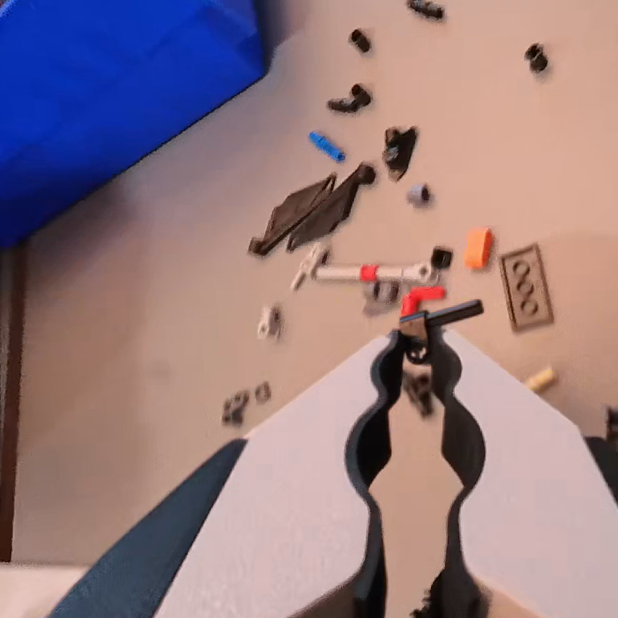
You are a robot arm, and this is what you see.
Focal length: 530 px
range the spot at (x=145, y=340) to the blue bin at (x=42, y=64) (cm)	14.2
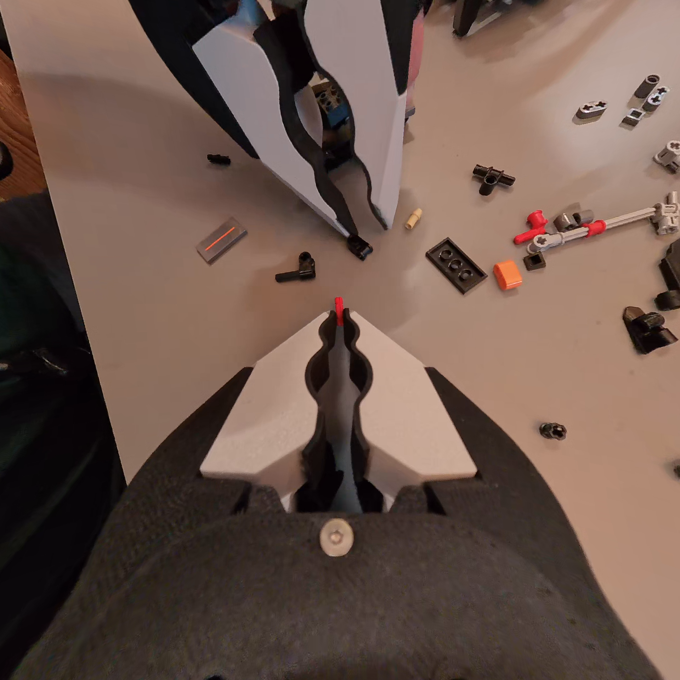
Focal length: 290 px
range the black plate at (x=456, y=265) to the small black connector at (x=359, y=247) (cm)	5.6
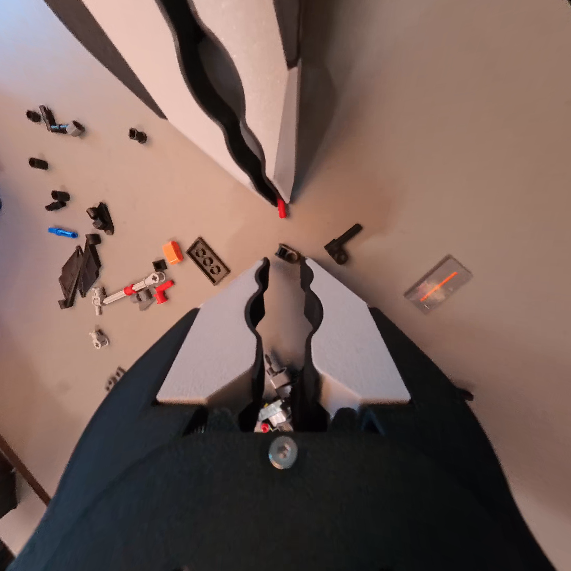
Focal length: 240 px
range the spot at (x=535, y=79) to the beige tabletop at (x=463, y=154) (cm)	3.9
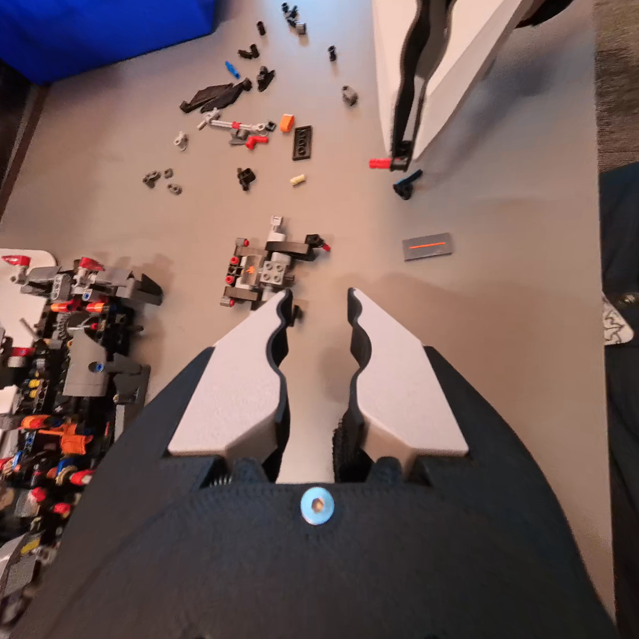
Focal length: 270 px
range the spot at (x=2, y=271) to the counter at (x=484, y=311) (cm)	47.3
